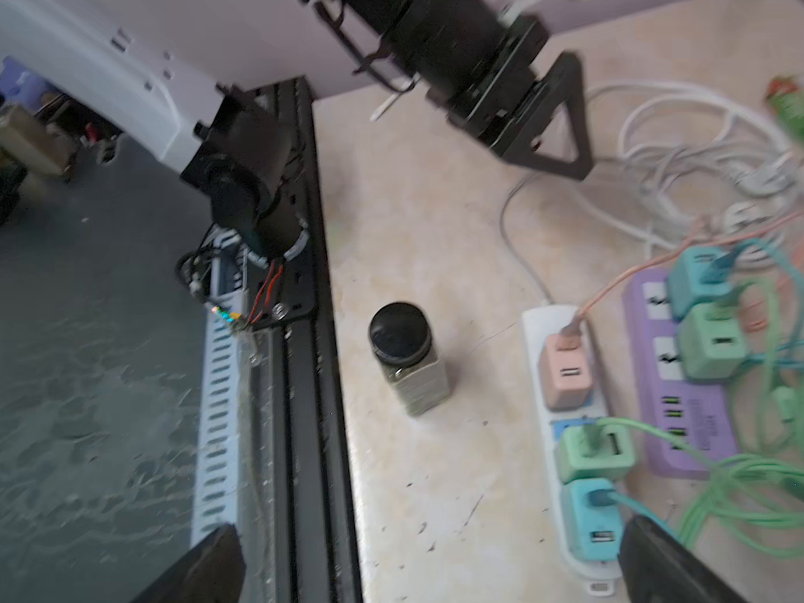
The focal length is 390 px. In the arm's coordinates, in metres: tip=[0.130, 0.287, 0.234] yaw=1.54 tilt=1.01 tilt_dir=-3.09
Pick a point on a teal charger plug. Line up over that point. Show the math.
Teal charger plug: pixel (592, 521)
Where the gripper would land: (463, 557)
Gap right in the image ≈ 0.078 m
Gap up in the image ≈ 0.014 m
Image right, in the arm's axes = (cos(yaw), sin(yaw)) = (cos(1.54), sin(1.54)) = (0.031, 1.000)
Image up, in the arm's axes = (-sin(yaw), cos(yaw)) = (-1.000, 0.031)
Move = gap right × image right + gap up × image up = 0.078 × (0.031, 1.000) + 0.014 × (-1.000, 0.031) = (-0.012, 0.078) m
Goal = tip + move = (0.130, 0.287) + (-0.012, 0.078) = (0.118, 0.365) m
Length of the move = √((-0.012)² + 0.078²) = 0.079 m
Lined up before moving (within 0.02 m)? 0.079 ≥ 0.02, so no
